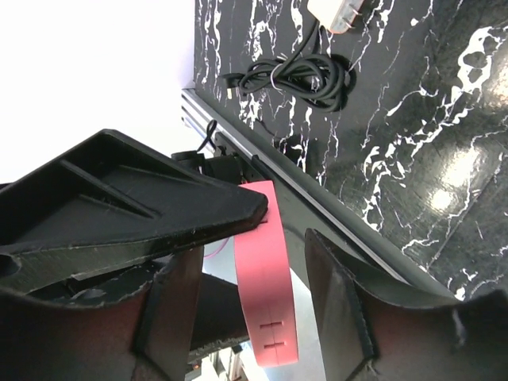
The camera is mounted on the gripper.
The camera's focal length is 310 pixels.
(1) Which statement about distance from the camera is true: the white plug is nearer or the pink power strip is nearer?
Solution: the pink power strip is nearer
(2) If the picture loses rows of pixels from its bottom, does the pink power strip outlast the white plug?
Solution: no
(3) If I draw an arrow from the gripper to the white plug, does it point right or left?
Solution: right
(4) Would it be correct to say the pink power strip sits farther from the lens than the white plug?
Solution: no
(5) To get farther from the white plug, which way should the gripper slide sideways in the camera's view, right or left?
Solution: left
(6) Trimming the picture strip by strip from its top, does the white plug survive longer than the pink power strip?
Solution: no
